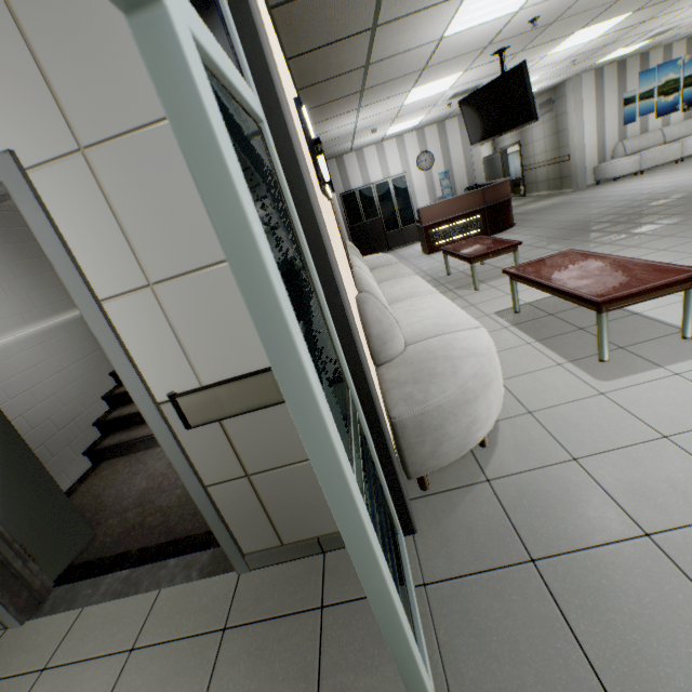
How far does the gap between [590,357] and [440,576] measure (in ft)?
7.27

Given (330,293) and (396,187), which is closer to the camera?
(330,293)

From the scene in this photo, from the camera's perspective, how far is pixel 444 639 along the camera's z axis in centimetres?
139

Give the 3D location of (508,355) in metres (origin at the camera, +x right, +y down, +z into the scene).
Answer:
(1.53, 0.09, 3.25)

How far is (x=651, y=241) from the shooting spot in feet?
16.2

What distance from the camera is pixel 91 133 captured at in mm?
1200

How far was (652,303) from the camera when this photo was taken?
131 inches

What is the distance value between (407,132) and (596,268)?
381 inches

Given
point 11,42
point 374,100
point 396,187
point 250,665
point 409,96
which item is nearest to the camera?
point 11,42

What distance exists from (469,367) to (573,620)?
118 cm

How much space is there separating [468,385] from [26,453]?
290cm

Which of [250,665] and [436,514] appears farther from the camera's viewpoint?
[436,514]

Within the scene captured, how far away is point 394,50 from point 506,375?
4307 mm

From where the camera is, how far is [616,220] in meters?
6.62

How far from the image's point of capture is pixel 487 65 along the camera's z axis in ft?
20.8

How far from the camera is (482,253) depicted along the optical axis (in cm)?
500

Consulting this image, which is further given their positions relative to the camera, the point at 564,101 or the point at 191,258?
the point at 564,101

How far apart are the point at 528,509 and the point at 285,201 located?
1.87m

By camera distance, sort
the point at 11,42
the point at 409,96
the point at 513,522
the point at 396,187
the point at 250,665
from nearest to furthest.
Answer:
the point at 11,42 → the point at 250,665 → the point at 513,522 → the point at 409,96 → the point at 396,187

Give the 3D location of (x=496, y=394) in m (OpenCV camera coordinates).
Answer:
(0.94, 0.30, 2.16)

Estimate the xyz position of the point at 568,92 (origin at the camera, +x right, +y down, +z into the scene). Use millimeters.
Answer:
(6924, -7901, 10781)

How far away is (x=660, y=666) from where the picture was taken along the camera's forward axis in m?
1.15

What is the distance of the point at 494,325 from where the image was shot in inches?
155
